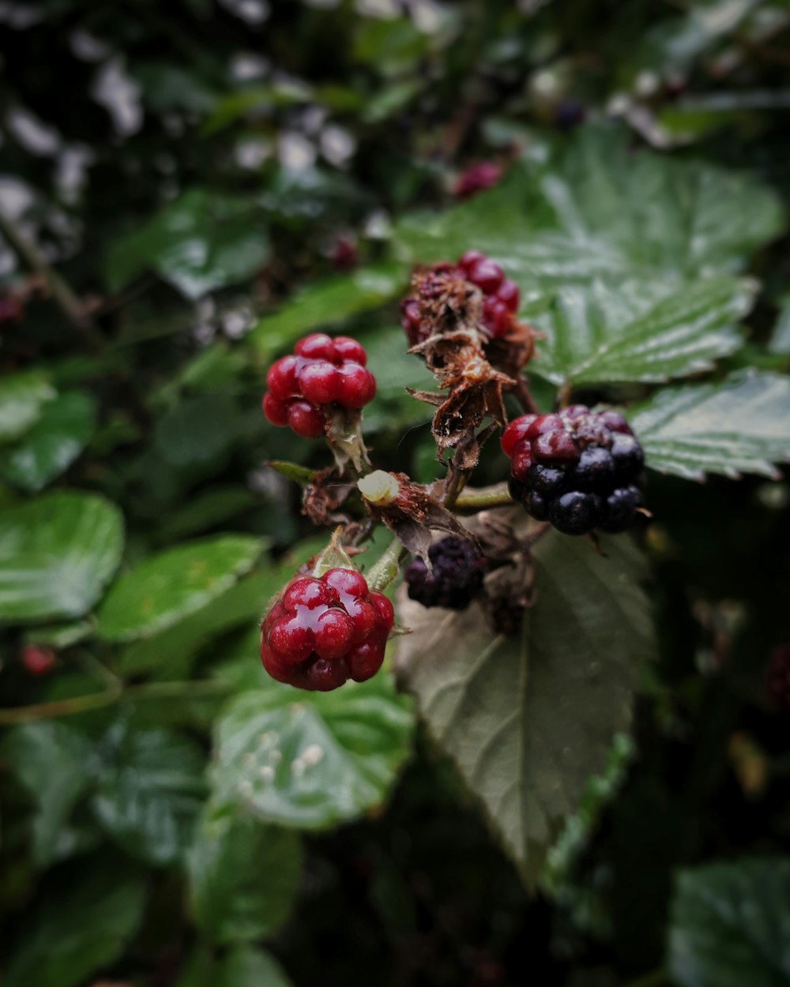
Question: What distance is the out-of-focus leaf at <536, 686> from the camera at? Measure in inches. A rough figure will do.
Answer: 5 inches

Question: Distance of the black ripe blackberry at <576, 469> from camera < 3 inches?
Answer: No

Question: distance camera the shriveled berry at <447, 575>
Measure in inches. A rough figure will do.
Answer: 5 inches

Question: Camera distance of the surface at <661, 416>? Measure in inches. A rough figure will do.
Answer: 6 inches

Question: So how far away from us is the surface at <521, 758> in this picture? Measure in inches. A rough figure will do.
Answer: 6 inches

